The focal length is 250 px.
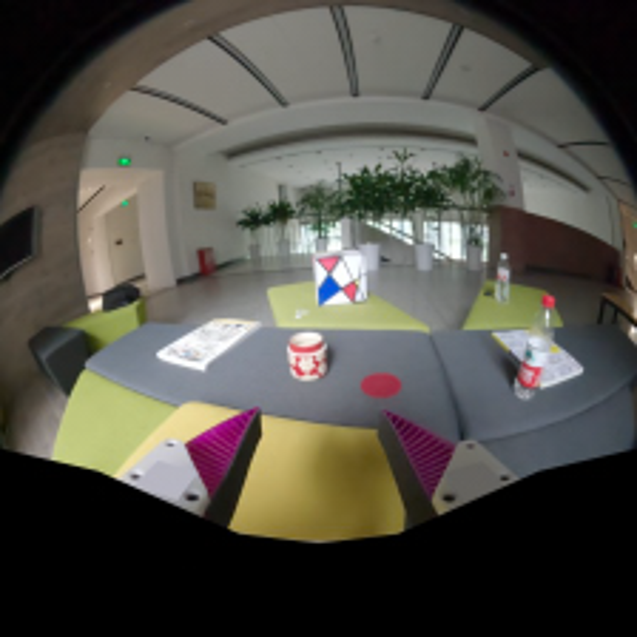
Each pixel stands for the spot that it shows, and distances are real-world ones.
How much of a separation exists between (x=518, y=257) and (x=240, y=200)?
6.89 metres

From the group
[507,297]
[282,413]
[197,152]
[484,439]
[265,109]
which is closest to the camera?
[484,439]

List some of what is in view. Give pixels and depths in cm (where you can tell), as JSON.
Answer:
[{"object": "small red disc", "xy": [382, 382], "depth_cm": 53.6}, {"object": "red-and-white cup", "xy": [308, 354], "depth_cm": 54.2}, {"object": "white sheet", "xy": [553, 356]}, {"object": "carton", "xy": [342, 280], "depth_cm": 103.1}]

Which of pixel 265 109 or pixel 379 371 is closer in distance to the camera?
pixel 379 371

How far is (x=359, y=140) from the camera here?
4.68 metres

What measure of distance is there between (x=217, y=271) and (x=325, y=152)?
445.4cm

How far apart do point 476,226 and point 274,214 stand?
4752mm

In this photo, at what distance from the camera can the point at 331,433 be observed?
1.190 ft

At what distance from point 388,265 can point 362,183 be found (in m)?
1.47

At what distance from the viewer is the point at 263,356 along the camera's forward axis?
2.284ft

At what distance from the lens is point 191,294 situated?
11.419 ft

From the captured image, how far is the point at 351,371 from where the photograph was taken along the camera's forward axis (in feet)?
1.95

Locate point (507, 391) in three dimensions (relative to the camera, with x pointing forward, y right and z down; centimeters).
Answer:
(41.9, 42.6, 16.5)

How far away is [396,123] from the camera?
3.91 m

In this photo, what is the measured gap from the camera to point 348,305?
1.05m

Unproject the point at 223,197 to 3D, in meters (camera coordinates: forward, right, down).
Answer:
(5.458, -2.425, -3.047)

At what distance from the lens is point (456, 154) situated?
16.721 feet
